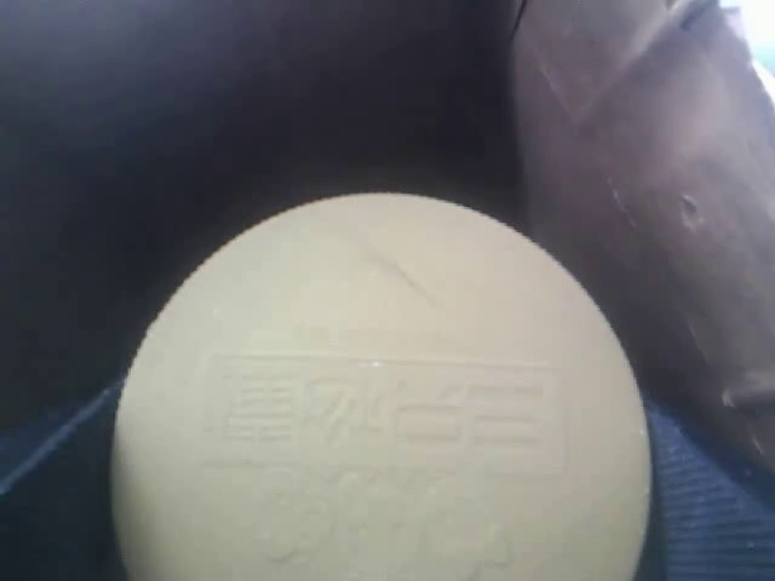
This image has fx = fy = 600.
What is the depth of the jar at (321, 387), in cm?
7.9
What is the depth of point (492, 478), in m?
0.073
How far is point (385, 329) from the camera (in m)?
0.081
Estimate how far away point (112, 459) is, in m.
0.077
